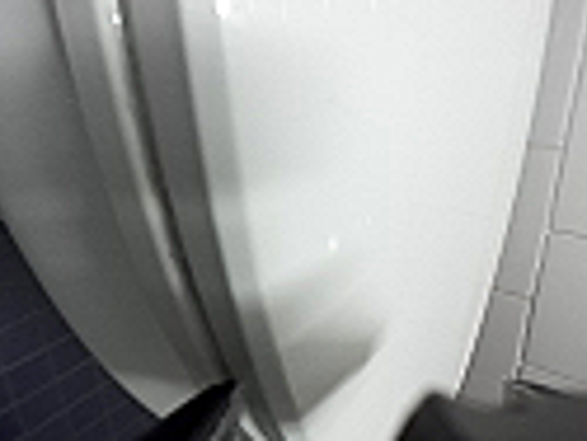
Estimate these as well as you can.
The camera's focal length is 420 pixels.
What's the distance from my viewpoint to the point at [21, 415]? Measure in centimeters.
52.9 centimeters.
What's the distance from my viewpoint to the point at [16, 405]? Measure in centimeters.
52.3 centimeters.
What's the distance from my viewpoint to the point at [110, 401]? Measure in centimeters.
63.5 centimeters.
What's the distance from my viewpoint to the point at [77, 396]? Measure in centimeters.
59.0 centimeters.
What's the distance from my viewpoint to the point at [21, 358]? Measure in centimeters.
52.1 centimeters.
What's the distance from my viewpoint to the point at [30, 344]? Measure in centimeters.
52.8 centimeters.
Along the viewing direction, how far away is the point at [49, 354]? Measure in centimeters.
That's 54.9 centimeters.
